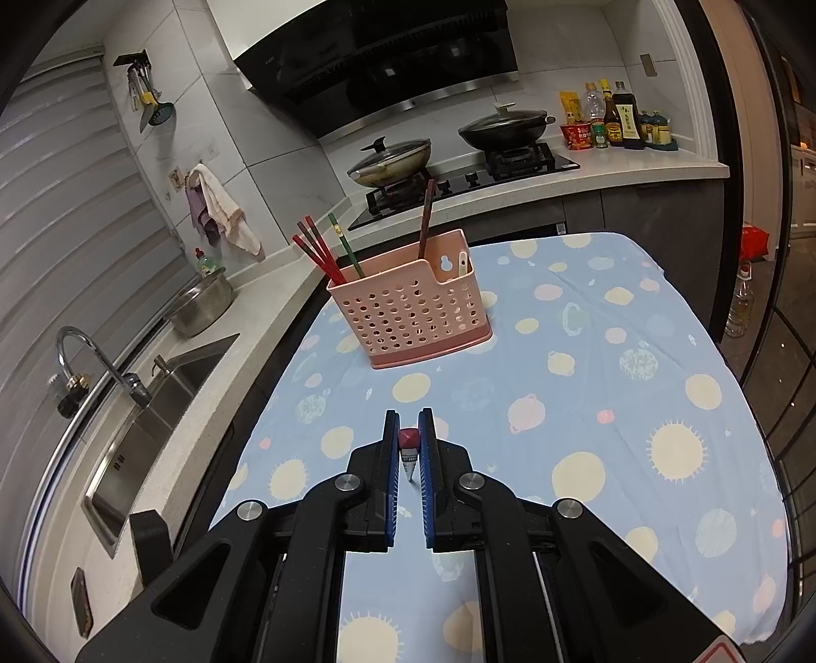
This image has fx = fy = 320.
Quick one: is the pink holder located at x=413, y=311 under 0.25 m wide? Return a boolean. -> True
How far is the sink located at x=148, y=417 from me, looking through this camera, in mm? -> About 647 mm
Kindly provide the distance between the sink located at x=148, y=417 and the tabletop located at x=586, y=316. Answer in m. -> About 1.043 m
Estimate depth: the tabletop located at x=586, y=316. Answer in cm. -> About 38.5 cm
